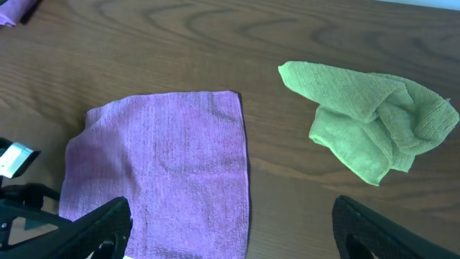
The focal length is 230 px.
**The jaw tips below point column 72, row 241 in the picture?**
no

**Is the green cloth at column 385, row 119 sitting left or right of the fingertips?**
right

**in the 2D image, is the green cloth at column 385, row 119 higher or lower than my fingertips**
higher

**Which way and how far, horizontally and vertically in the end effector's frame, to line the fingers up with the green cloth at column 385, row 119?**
0.226 m to the right and 0.056 m down

